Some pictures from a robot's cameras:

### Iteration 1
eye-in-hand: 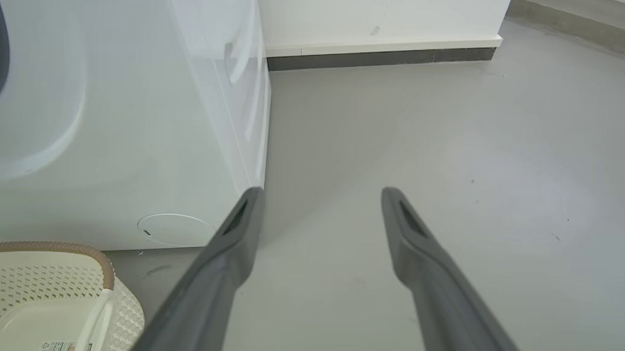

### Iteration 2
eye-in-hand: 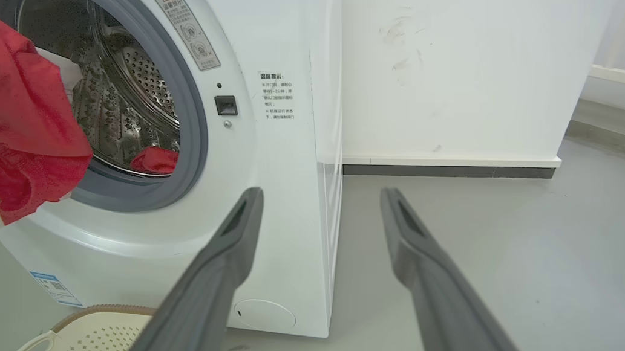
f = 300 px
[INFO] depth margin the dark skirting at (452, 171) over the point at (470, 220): 0.149 meters
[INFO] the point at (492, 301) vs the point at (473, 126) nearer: The point at (492, 301)
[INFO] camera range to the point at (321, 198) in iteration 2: 0.397 meters
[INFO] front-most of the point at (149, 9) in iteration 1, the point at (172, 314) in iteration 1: The point at (172, 314) in iteration 1
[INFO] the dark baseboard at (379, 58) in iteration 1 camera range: 0.900 meters
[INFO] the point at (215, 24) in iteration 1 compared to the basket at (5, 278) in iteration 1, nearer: The point at (215, 24) in iteration 1
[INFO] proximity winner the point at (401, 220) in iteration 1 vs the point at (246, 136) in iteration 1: The point at (401, 220) in iteration 1
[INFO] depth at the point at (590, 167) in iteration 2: 1.006 meters
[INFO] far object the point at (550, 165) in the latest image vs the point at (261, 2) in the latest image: The point at (550, 165) in the latest image
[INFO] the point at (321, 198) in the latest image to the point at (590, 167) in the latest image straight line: 1.144 meters
